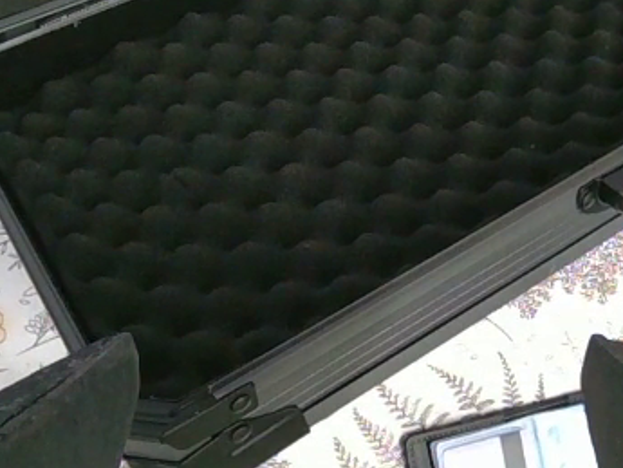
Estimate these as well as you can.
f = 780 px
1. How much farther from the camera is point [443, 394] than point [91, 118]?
85 mm.
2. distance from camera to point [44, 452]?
About 107 mm from the camera.
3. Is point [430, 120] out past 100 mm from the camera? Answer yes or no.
Yes
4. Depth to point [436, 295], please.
I'd estimate 222 mm.
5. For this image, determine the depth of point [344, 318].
Depth: 205 mm.
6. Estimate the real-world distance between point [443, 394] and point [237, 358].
Approximately 204 mm.
